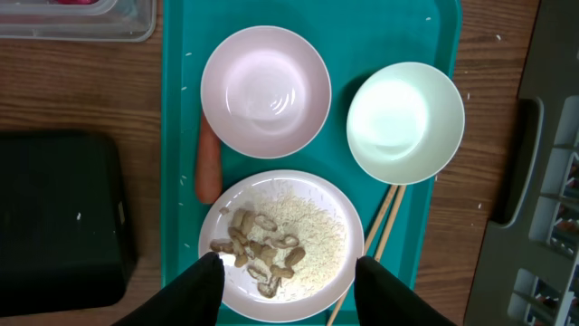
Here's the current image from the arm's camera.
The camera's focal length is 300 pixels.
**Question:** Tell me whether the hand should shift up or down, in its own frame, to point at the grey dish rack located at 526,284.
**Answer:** down

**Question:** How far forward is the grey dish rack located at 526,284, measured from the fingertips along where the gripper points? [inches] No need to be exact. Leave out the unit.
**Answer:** 6

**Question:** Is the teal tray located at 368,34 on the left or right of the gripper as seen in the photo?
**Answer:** right

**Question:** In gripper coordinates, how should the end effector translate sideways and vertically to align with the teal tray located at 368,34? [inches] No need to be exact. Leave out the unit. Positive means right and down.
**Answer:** [+3, -2]

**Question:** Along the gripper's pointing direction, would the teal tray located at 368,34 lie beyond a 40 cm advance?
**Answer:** nope

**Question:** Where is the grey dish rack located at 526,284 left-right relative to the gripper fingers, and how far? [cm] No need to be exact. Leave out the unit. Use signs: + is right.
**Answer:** +26

